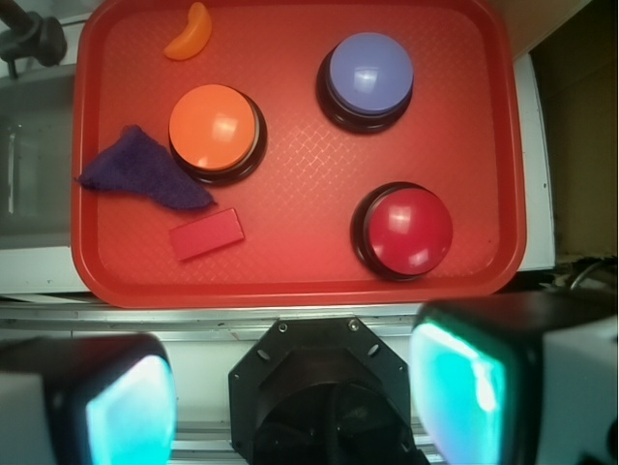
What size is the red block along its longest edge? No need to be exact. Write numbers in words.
sixty-two millimetres
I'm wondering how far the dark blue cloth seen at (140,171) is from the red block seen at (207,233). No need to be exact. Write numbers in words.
eighty-two millimetres
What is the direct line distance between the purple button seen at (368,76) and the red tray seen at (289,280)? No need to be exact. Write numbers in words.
one hundred eighty-nine millimetres
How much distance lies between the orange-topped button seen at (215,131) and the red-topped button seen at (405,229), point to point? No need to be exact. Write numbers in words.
one hundred seventy-three millimetres
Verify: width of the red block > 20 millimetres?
yes
